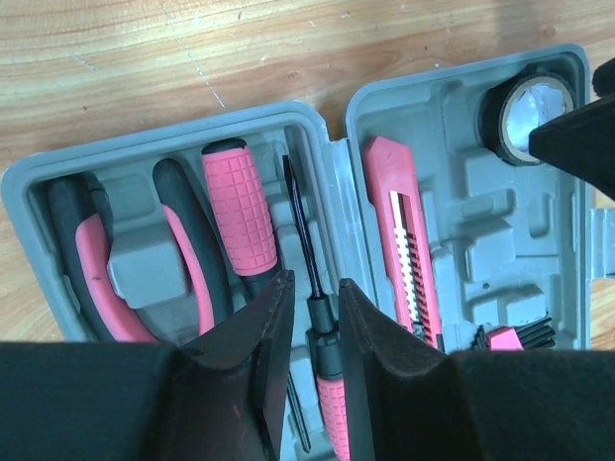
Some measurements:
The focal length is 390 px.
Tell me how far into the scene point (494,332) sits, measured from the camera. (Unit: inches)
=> 8.7 in from the camera.
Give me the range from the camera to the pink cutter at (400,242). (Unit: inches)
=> The pink cutter at (400,242) sits about 7.2 in away.
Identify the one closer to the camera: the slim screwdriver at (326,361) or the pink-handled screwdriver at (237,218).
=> Looks like the pink-handled screwdriver.
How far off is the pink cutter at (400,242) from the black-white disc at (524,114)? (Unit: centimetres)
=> They're about 8.5 cm apart.
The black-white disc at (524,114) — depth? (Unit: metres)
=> Its depth is about 0.181 m.
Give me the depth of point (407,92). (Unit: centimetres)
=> 16.2 cm or so.
